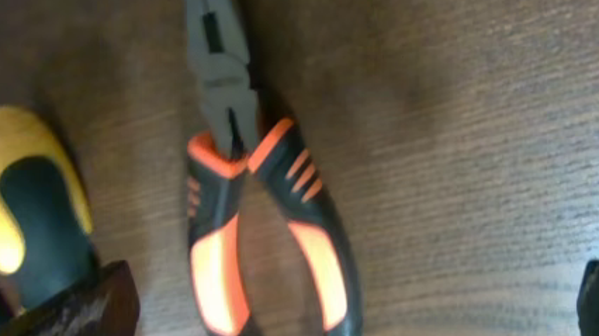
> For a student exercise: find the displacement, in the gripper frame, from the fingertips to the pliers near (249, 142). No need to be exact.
3 centimetres left, 1 centimetre up, 5 centimetres forward.
